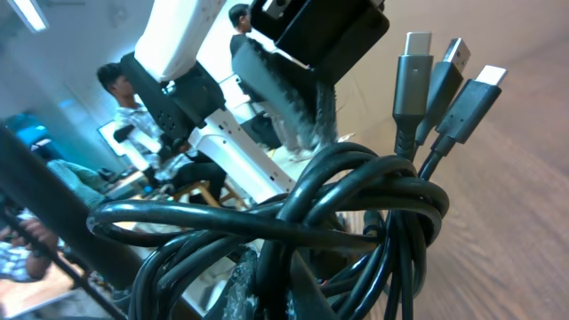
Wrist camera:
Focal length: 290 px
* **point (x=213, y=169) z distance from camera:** 2.11 metres.
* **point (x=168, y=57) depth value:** 0.35 metres.
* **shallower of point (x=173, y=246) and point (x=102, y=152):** Point (x=173, y=246).
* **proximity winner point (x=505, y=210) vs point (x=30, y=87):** Point (x=505, y=210).
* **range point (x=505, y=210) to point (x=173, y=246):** 0.53 metres.
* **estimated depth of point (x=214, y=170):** 2.11 metres.
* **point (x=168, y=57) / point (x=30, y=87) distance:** 4.59 metres.
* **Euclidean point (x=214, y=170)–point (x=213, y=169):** 0.01 metres.
